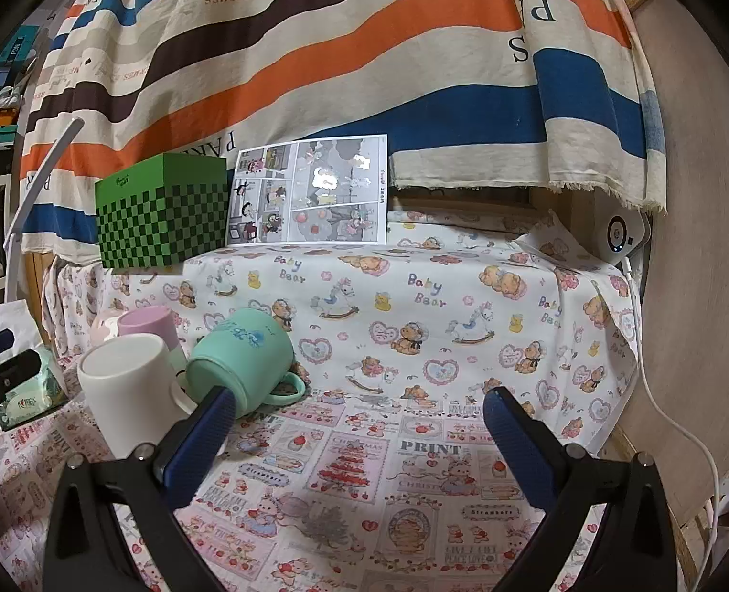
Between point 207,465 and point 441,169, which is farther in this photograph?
point 441,169

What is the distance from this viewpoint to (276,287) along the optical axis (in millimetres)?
282

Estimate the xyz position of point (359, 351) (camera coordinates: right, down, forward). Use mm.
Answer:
(-5, 55, 291)

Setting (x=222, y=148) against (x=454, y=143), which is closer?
(x=454, y=143)

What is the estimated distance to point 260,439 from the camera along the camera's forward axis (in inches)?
8.93

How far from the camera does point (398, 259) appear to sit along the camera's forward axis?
0.27 meters

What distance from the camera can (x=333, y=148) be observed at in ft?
1.20

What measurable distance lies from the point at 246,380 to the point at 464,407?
0.706 feet

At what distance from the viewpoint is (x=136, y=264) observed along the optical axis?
0.944ft

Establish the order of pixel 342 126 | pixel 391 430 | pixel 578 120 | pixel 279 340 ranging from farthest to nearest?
pixel 342 126
pixel 279 340
pixel 391 430
pixel 578 120

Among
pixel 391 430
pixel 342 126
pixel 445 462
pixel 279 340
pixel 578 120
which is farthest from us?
pixel 342 126

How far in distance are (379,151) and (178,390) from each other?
35.4cm

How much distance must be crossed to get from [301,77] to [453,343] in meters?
0.40

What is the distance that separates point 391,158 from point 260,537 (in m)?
0.41

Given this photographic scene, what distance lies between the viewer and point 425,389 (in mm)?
294

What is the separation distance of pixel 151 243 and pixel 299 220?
192 millimetres

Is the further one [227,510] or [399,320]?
[399,320]

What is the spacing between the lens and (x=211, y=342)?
23.6 centimetres

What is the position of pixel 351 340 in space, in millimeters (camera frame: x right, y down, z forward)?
(-13, 44, 288)

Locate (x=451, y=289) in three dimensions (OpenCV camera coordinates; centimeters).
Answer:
(7.7, -0.6, 25.2)

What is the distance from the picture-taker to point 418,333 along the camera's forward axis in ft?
0.89

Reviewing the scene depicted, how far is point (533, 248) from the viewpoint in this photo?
282 mm

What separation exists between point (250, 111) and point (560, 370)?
52.6 centimetres
